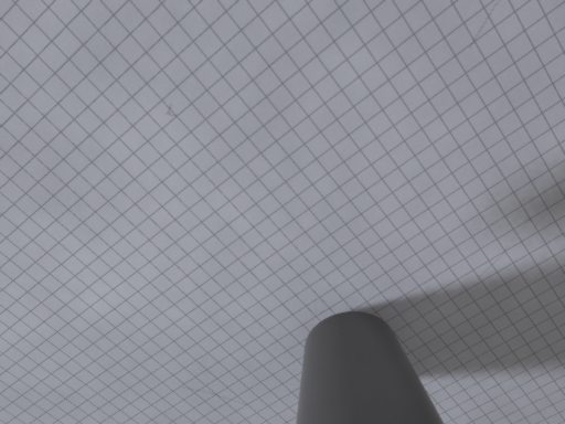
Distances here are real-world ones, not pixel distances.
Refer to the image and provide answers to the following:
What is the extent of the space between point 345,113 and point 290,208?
0.046 metres

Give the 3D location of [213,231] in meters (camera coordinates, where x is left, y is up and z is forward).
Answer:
(0.030, -0.008, 0.202)

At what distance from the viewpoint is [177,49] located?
169 millimetres

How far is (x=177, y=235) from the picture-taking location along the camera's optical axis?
20.3 centimetres

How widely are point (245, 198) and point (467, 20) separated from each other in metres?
0.107

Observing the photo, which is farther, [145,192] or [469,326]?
[469,326]

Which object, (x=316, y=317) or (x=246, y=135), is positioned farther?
(x=316, y=317)

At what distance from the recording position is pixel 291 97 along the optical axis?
0.177 m

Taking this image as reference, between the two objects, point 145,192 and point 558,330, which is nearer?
point 145,192

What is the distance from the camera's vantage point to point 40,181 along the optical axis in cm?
19.2

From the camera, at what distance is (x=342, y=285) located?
21.5 cm

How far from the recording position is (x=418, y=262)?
8.27 inches

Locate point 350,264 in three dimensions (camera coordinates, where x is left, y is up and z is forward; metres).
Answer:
(-0.031, -0.024, 0.210)

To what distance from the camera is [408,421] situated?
156 mm

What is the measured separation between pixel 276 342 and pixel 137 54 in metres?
0.146

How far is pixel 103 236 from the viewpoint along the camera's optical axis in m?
0.203

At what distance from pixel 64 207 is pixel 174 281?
0.057 metres
